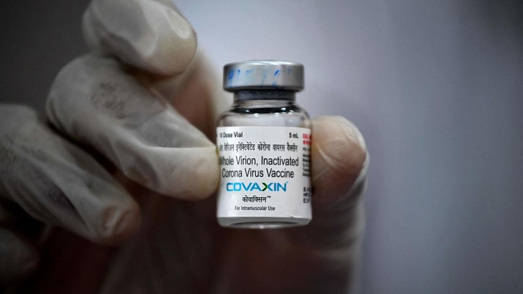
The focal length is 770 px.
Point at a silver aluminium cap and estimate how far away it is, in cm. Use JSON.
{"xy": [263, 76], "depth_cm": 19.0}
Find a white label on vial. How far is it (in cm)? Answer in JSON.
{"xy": [263, 171], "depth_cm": 18.5}
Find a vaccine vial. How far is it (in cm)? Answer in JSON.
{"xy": [263, 148], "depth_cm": 18.6}
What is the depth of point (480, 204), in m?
0.221
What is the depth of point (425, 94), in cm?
22.2
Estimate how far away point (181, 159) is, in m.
0.194
